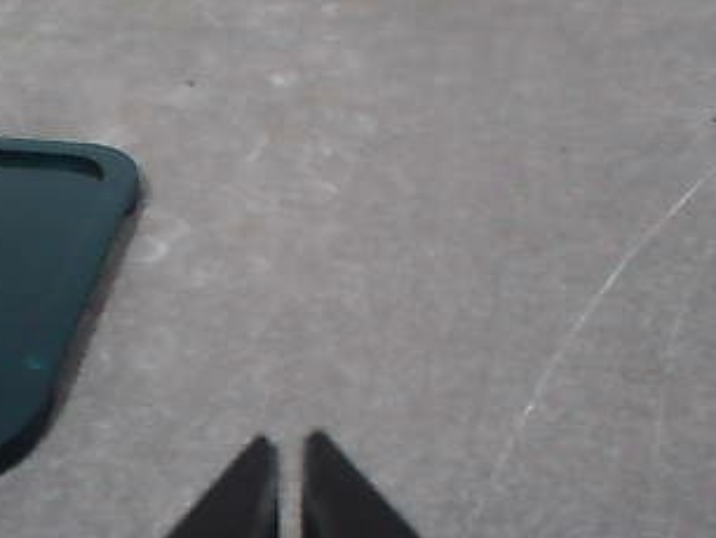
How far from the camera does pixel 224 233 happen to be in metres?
0.362

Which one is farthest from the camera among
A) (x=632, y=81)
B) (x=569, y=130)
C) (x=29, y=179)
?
(x=632, y=81)

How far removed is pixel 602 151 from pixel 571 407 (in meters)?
0.153

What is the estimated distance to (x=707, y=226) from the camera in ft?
1.264

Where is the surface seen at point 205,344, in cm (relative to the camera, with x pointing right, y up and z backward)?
(-4.6, -2.2, -31.5)

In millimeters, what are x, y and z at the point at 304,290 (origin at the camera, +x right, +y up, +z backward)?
(-17, -7, -339)

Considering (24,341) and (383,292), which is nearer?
(24,341)

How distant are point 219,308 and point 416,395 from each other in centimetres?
6.9

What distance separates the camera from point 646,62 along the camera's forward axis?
49.5 cm

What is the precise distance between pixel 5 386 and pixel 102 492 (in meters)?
0.046

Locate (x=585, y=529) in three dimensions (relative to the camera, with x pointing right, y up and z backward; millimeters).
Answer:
(56, -64, -270)

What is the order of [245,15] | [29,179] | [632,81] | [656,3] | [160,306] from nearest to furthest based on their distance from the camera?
[160,306]
[29,179]
[632,81]
[245,15]
[656,3]

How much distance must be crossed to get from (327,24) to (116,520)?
1.022 ft

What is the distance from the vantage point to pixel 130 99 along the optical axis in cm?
43.6

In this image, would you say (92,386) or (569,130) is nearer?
(92,386)

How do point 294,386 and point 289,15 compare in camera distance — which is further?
point 289,15

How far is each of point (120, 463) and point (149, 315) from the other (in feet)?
0.200

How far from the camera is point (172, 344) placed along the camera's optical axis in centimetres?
31.3

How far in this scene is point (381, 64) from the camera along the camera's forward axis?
47.9 cm

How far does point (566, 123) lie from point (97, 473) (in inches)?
10.08

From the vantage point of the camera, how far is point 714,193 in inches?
15.90

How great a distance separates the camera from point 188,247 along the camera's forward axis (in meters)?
0.354

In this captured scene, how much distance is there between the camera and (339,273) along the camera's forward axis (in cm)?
34.8
